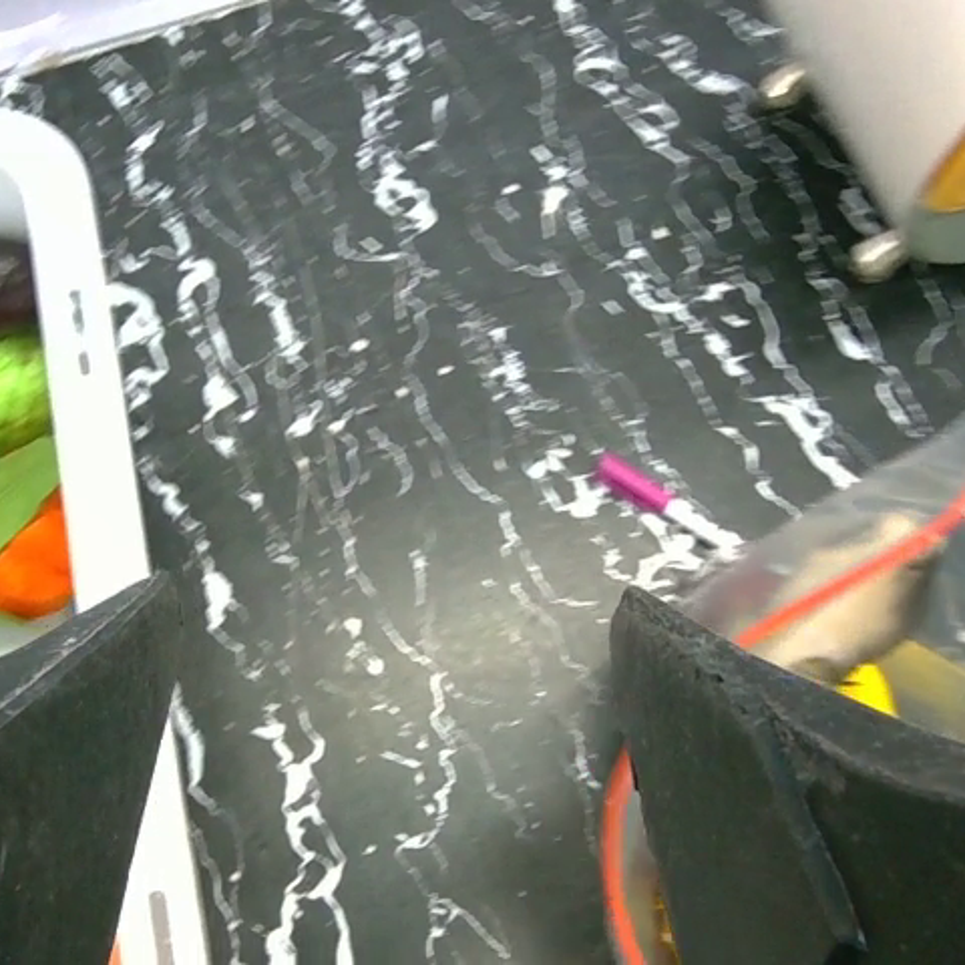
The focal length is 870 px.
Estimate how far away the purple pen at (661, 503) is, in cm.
43.5
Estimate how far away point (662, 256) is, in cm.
49.7
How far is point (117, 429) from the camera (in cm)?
29.7
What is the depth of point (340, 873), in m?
0.387
